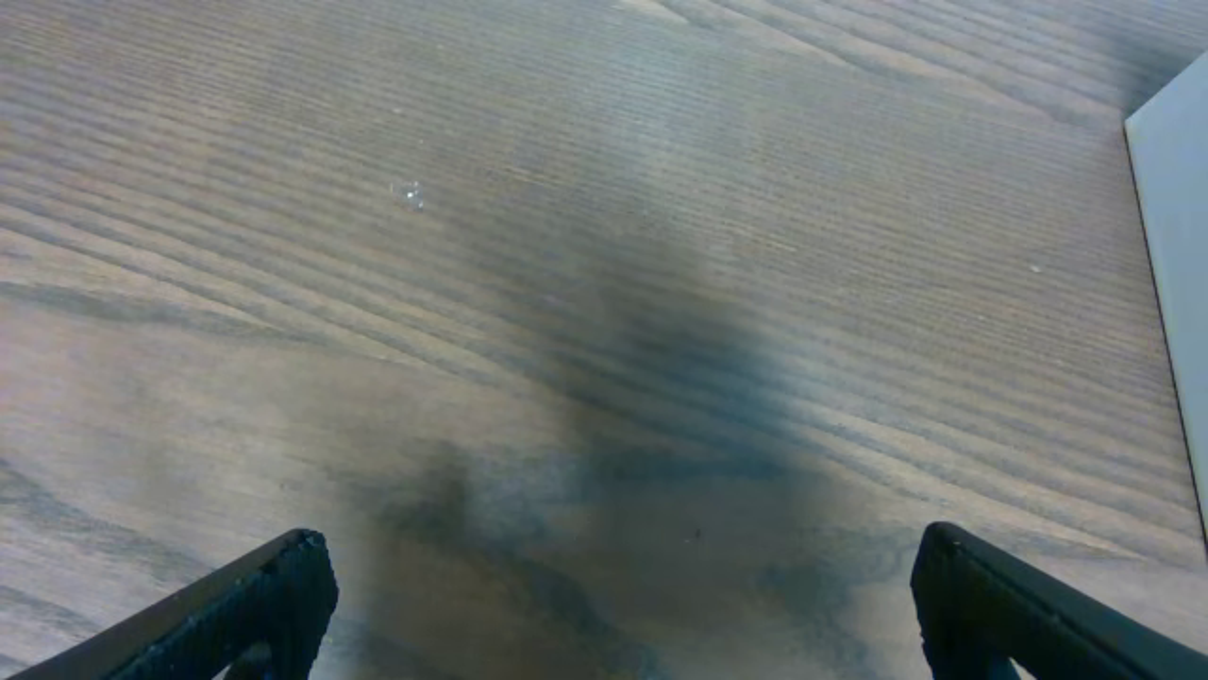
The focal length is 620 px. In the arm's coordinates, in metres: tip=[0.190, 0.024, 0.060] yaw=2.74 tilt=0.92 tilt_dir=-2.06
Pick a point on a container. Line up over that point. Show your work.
Container: at (1180, 227)
Going straight down, the gripper lands at: (572, 593)
Error right in the picture ≈ 0.216 m
Error up in the picture ≈ 0.124 m
Picture right, in the arm's axes = (cos(yaw), sin(yaw)) = (cos(2.74), sin(2.74)) = (-0.920, 0.391)
Picture up, in the arm's axes = (-sin(yaw), cos(yaw)) = (-0.391, -0.920)
Move = error right * picture right + error up * picture up = 0.216 * (-0.920, 0.391) + 0.124 * (-0.391, -0.920) = (-0.247, -0.030) m
New position = tip + move = (0.190, 0.024) + (-0.247, -0.030) = (-0.057, -0.006) m
Distance to move = sqrt((-0.247)^2 + (-0.030)^2) = 0.249 m
Lined up to begin with (within 0.02 m)? 0.249 >= 0.02, so no
